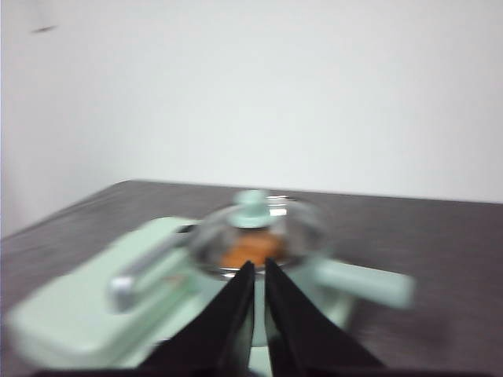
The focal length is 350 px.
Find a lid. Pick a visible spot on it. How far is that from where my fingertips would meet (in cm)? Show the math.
Where the fingertips would meet: pixel (260, 272), depth ≈ 12.3 cm
Lid: pixel (225, 237), depth ≈ 43.7 cm
Forward = object depth - fingertip depth = 43.7 - 12.3 = 31.4 cm
Right of the fingertips ≈ -4.0 cm
Down from the fingertips ≈ 3.3 cm
Total distance = √(forward² + right² + down²) = √(31.4² + (-4.0)² + 3.3²) = 31.8 cm
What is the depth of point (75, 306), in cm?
40.6
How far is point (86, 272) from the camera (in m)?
0.47
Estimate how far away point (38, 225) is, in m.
0.87
